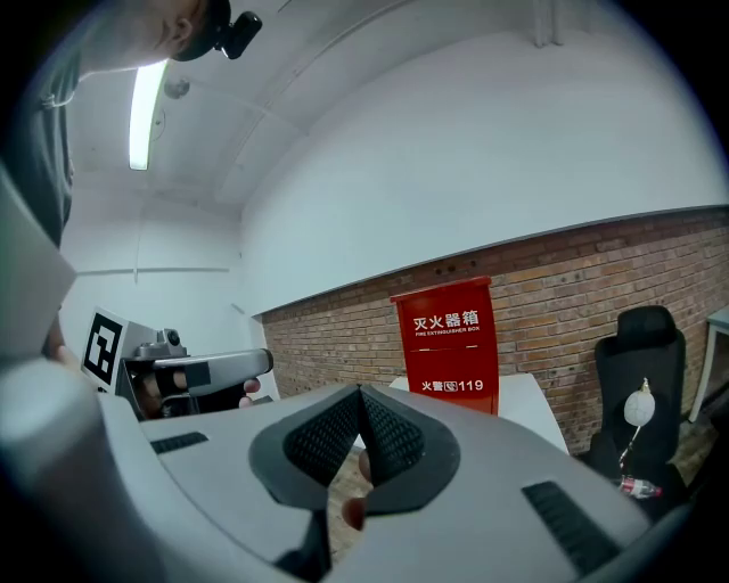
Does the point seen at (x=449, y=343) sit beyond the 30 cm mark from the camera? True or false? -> True
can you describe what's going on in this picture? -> it's a fisheye view from a gripper in a room with white upper walls and a brick lower section. a person stands at the left near another gripper device with a black and white marker on it. a red cabinet with white writing stands further back, and there's a dark chair with a few things on it at the right.
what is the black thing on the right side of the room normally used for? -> it's a chair, so it's for sitting on.
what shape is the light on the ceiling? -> it's a long, narrow strip.
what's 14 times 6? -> it's 84
